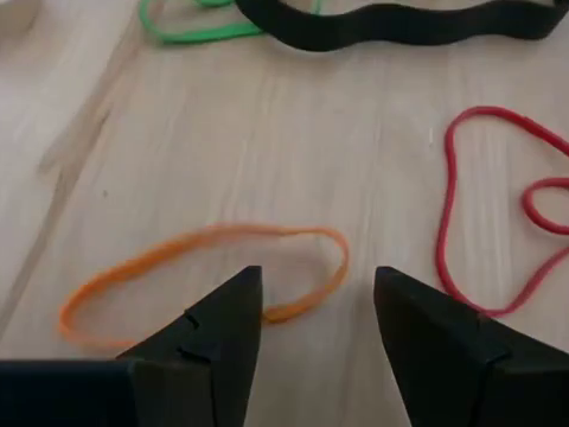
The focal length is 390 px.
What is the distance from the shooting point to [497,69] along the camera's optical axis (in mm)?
158

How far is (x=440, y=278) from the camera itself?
0.119 metres

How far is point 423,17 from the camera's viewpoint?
149 mm

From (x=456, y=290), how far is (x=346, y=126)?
6.6 cm

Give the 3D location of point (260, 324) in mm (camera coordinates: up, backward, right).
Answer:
(-29, -100, -6)

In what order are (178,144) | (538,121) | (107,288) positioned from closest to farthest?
(107,288) → (178,144) → (538,121)

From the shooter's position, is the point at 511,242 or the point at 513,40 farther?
the point at 513,40

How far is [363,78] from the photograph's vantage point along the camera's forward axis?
0.485 feet

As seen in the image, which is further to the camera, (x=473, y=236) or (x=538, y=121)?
(x=538, y=121)

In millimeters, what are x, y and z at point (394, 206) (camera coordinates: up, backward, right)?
(2, -128, 36)

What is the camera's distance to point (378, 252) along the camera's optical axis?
12.1 cm

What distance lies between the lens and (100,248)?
112 millimetres

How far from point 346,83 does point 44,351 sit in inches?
5.16

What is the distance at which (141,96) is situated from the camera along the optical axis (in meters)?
0.134

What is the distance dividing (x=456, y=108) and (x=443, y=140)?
0.056 feet

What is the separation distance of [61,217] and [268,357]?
7.5 centimetres

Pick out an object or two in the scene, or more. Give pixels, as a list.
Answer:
- orange band (199,279)

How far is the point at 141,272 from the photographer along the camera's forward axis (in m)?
0.111
